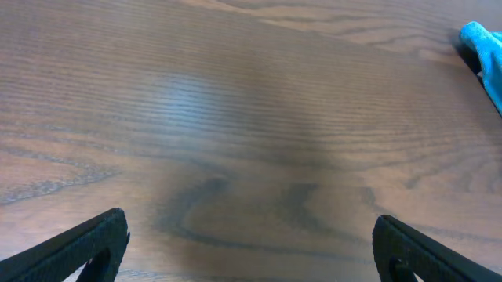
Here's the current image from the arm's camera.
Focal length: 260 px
Image vertical correction to aim the fingers at the blue cloth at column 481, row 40 = Up
the blue cloth L/R of the gripper = Right
forward end effector travel left to the blue cloth = 0.284 m
